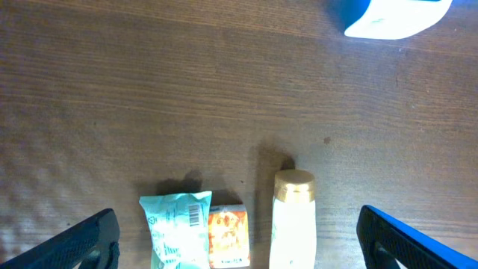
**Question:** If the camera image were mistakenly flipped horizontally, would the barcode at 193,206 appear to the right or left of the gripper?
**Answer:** right

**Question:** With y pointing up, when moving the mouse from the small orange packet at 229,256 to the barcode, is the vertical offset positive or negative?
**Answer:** positive

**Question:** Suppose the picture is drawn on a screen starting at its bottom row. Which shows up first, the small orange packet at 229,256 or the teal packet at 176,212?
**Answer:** the small orange packet

